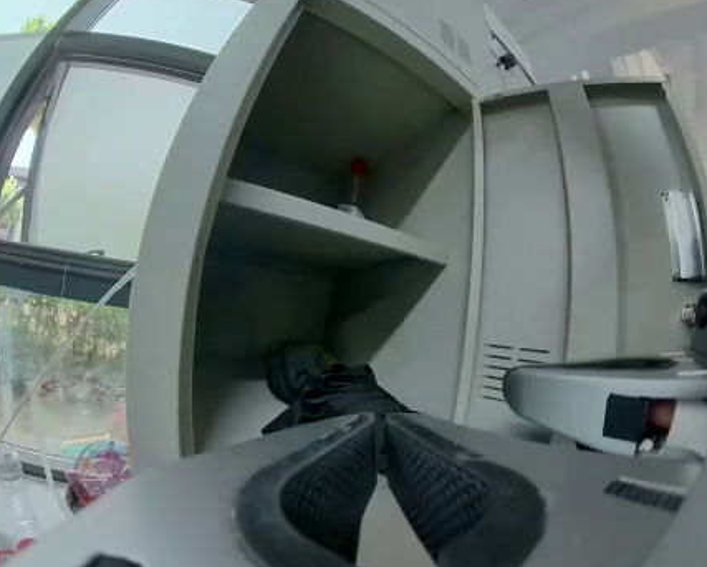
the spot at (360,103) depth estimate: 13.5 inches
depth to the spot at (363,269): 19.1 inches
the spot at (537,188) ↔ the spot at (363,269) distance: 12.9 inches
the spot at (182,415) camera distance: 4.8 inches
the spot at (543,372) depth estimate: 3.7 inches
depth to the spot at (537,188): 8.7 inches
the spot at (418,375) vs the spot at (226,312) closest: the spot at (418,375)
